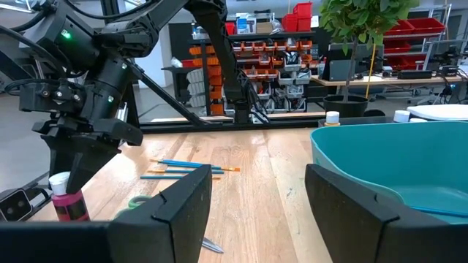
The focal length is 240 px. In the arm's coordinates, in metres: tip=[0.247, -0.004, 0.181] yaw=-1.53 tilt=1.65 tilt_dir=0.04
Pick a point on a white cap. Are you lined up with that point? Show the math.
White cap: pixel (59, 179)
Spot straight below the gripper: below the picture
Offset right in the picture ≈ -0.238 m
Offset up in the picture ≈ 0.170 m
Picture right, in the arm's axes = (cos(yaw), sin(yaw)) = (cos(-1.53), sin(-1.53)) = (0.041, -0.999)
Picture up, in the arm's axes = (-sin(yaw), cos(yaw)) = (0.999, 0.041)
Move = offset right × picture right + offset up × picture up = -0.238 × (0.041, -0.999) + 0.170 × (0.999, 0.041) = (0.160, 0.245) m
Goal = tip + move = (0.247, -0.004) + (0.160, 0.245) = (0.407, 0.241) m
Length of the move = √(0.160² + 0.245²) = 0.293 m
Lined up (within 0.02 m)? 0.293 ≥ 0.02, so no
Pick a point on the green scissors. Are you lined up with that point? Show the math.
Green scissors: pixel (208, 245)
Spot straight below the gripper: below the picture
Offset right in the picture ≈ -0.055 m
Offset up in the picture ≈ 0.158 m
Picture right, in the arm's axes = (cos(yaw), sin(yaw)) = (cos(-1.53), sin(-1.53)) = (0.041, -0.999)
Picture up, in the arm's axes = (-sin(yaw), cos(yaw)) = (0.999, 0.041)
Move = offset right × picture right + offset up × picture up = -0.055 × (0.041, -0.999) + 0.158 × (0.999, 0.041) = (0.156, 0.061) m
Goal = tip + move = (0.247, -0.004) + (0.156, 0.061) = (0.403, 0.057) m
Length of the move = √(0.156² + 0.061²) = 0.168 m
Lined up (within 0.02 m)? 0.168 ≥ 0.02, so no
